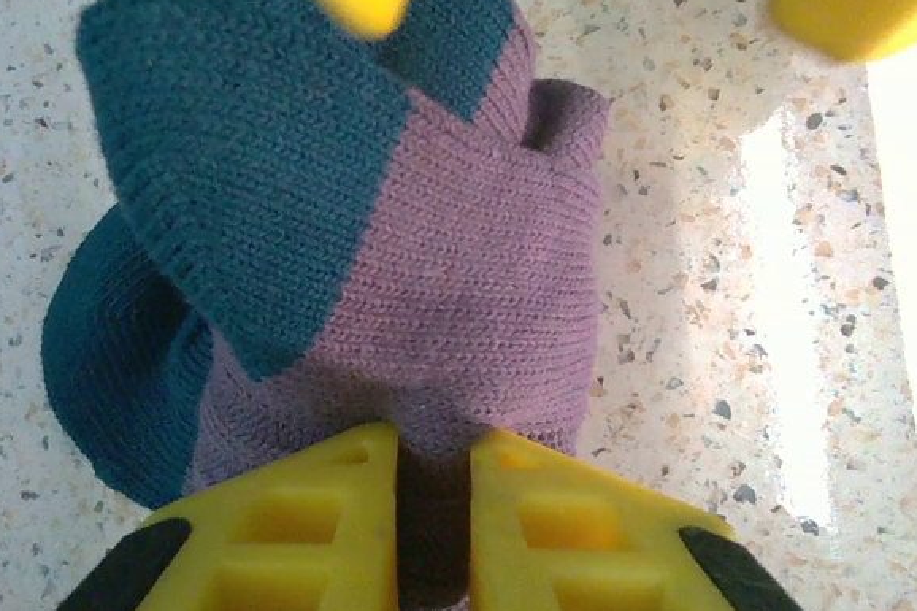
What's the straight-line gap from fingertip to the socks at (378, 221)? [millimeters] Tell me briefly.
The gap from the gripper tips to the socks at (378, 221) is around 42 mm.
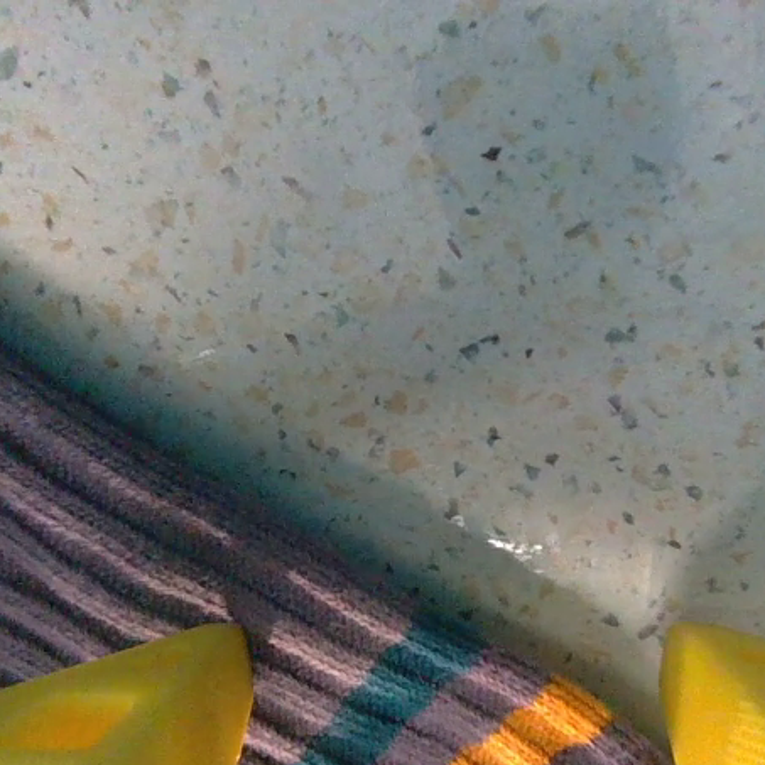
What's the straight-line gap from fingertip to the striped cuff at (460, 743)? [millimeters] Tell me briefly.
The gap from the gripper tips to the striped cuff at (460, 743) is around 18 mm.
